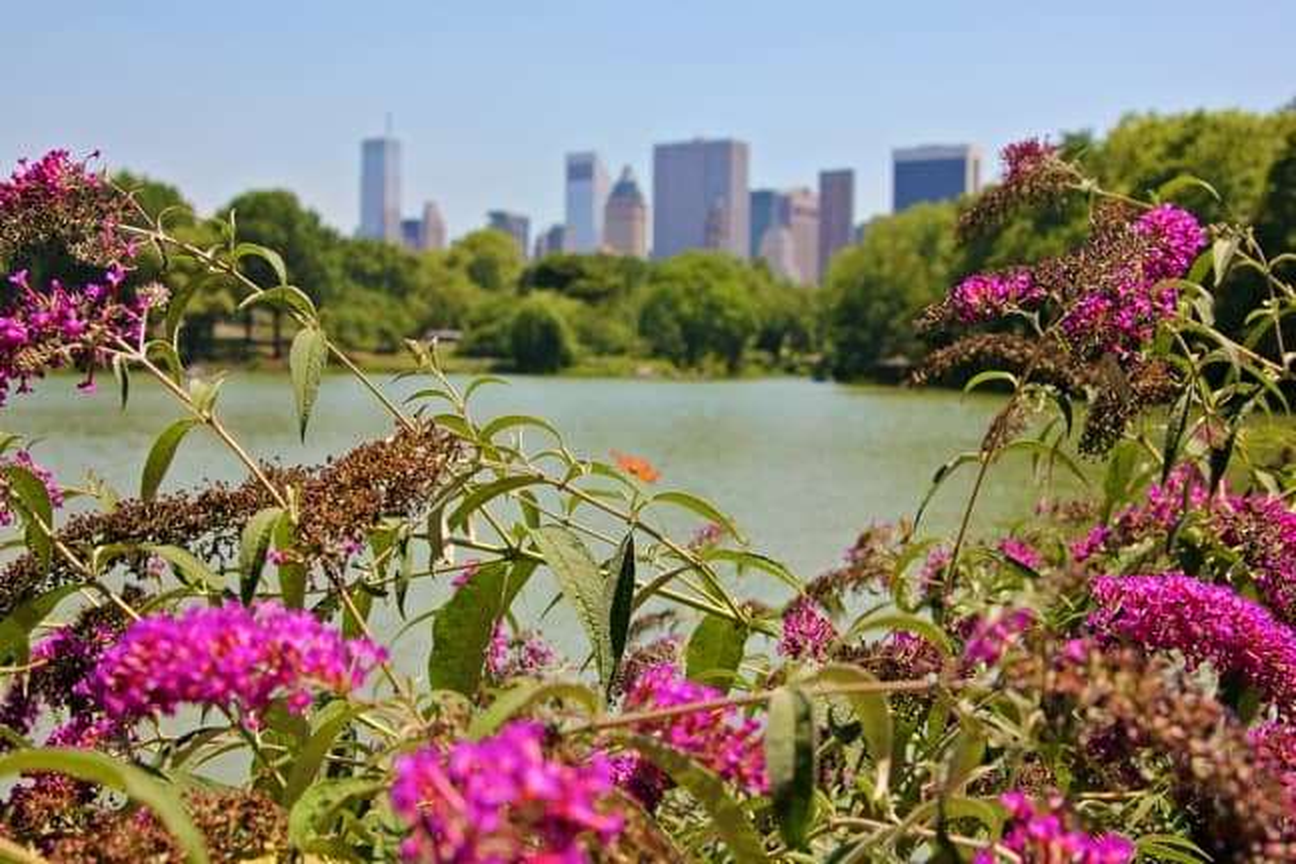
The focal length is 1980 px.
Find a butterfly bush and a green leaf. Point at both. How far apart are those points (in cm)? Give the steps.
Butterfly bush: pixel (227, 663), depth ≈ 102.4 cm
Green leaf: pixel (791, 763), depth ≈ 102.4 cm
Gap in the image plane ≈ 29.6 cm
Depth gap = 102.4 − 102.4 = 0.0 cm
Distance = √(gap in the image plane² + depth gap²) = √(29.6² + 0.0²) = 29.6 cm
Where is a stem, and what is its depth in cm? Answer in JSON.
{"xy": [765, 699], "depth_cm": 102.6}
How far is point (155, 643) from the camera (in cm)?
102.5
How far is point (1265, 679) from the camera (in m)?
1.063
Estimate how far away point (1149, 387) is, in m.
1.094
